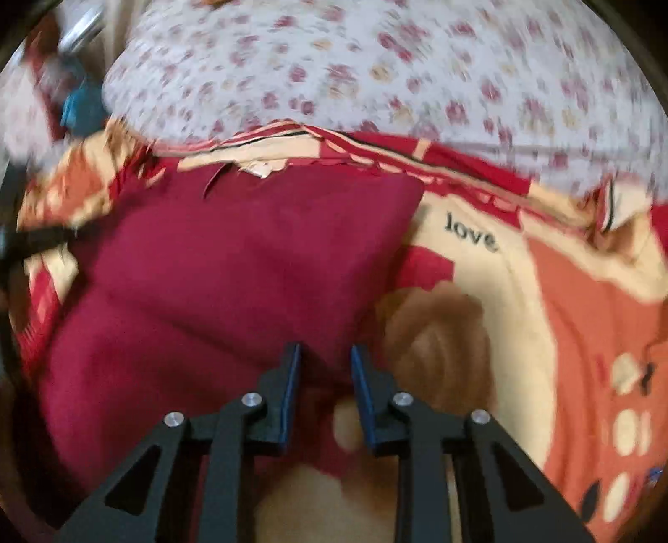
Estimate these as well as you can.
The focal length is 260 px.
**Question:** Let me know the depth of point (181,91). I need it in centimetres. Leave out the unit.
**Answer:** 36

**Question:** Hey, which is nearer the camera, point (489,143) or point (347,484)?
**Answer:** point (347,484)

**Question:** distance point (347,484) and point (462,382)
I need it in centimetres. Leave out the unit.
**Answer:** 8

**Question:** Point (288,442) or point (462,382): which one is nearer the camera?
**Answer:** point (288,442)

